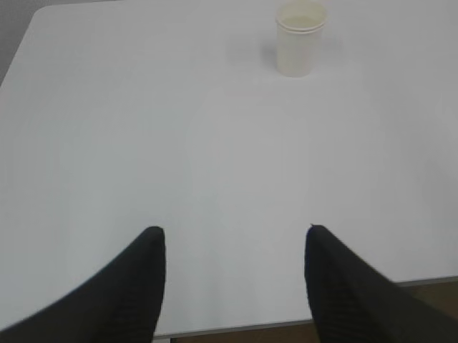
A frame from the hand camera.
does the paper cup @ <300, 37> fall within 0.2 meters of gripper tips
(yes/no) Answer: No.
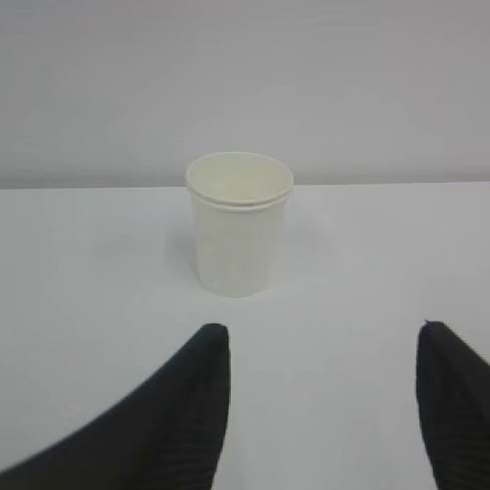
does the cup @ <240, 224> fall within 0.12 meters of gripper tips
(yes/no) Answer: No.
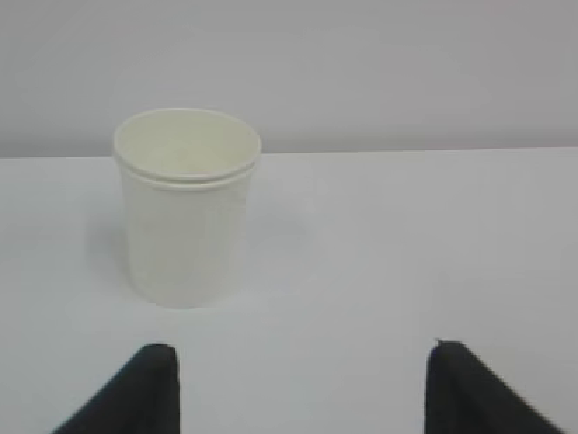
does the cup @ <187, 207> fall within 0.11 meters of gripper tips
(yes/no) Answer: No.
